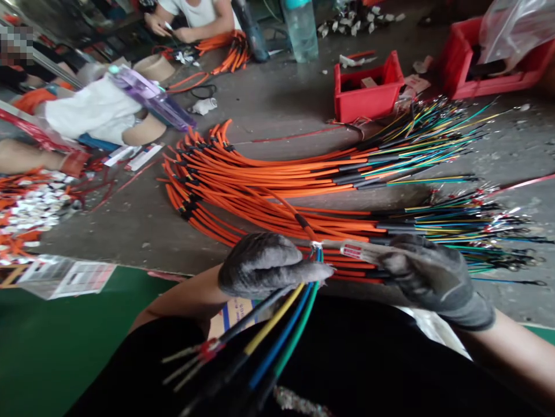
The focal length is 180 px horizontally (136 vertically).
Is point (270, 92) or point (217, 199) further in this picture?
point (270, 92)

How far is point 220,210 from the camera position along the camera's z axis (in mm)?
540

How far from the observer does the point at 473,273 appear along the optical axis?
0.967 ft

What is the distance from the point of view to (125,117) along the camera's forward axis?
0.75 metres

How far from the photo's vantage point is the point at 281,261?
14.3cm

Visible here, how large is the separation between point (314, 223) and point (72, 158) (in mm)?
1266

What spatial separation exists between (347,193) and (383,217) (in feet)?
0.38

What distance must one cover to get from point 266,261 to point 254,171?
419 millimetres

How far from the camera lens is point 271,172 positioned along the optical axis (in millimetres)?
488

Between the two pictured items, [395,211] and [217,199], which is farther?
[217,199]

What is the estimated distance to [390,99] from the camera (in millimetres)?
450

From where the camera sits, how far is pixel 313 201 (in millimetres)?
461

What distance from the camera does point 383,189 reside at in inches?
16.21

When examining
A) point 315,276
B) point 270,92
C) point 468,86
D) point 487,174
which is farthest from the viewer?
point 270,92

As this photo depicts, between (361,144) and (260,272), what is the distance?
1.639 feet

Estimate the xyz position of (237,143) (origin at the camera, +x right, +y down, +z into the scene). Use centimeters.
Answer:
(-14.0, -30.8, 65.9)

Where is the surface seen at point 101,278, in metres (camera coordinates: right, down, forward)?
(-1.444, 0.770, 1.591)

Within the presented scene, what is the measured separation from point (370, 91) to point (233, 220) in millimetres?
558

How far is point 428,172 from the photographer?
400mm

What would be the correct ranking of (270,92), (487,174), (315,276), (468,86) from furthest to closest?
(270,92), (468,86), (487,174), (315,276)

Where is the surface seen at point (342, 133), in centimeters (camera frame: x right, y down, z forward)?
(19.6, -29.9, 53.2)

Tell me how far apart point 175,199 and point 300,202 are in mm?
402

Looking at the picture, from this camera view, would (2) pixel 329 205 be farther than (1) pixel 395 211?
Yes
